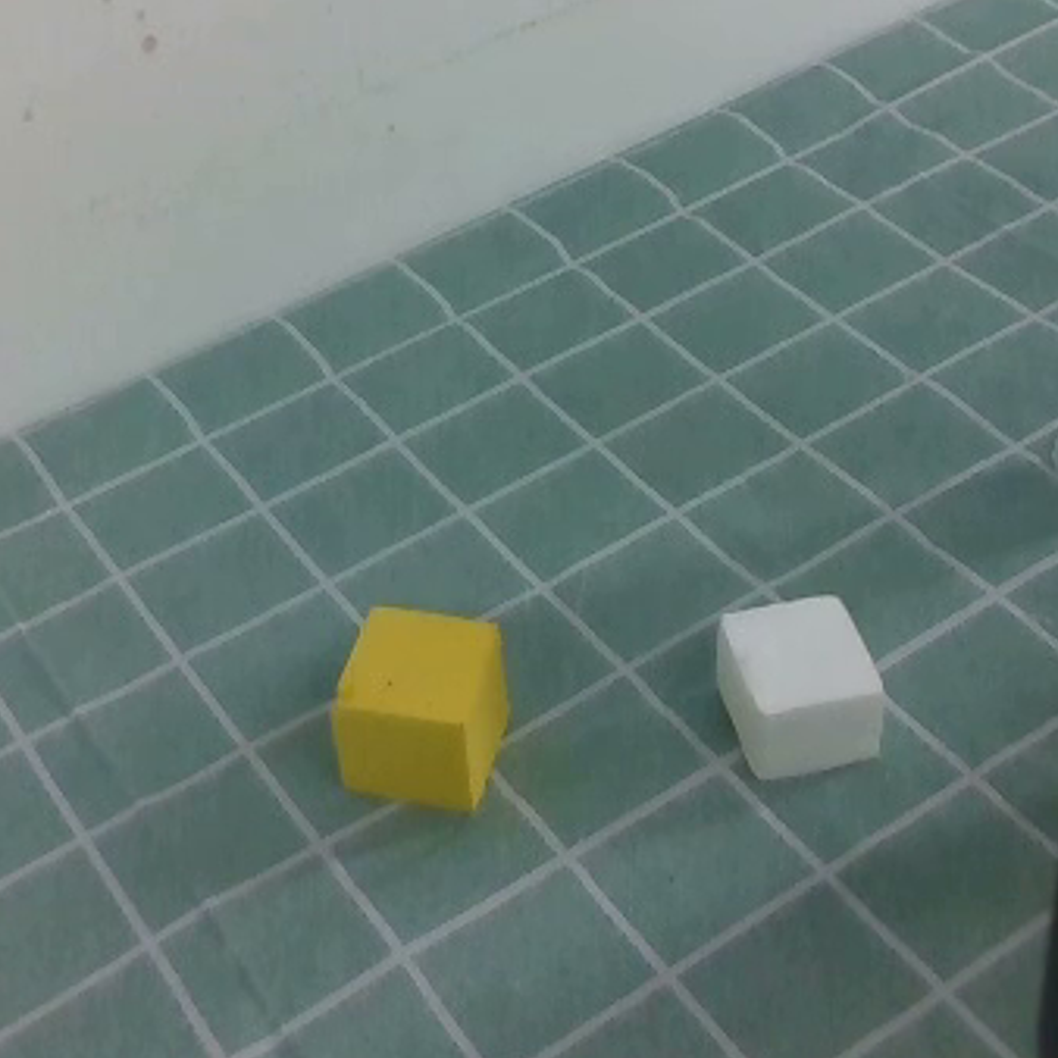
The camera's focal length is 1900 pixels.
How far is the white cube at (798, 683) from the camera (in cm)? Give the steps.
Actual size ≈ 4.3 cm
Edge pixels: (779, 604), (820, 768)
Size in pixels = √((820 − 779)² + (768 − 604)²) = 169 px
Depth = focal length × actual size ÷ size in pixels = 1900 × 4.3 ÷ 169 = 48.3 cm
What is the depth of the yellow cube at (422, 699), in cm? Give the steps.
Actual size ≈ 4.9 cm
Edge pixels: (404, 801), (437, 616)
Size in pixels = √((437 − 404)² + (801 − 616)²) = 188 px
Depth = focal length × actual size ÷ size in pixels = 1900 × 4.9 ÷ 188 = 49.5 cm
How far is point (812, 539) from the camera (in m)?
0.564
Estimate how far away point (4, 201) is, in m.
0.595
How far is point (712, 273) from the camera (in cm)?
67.1
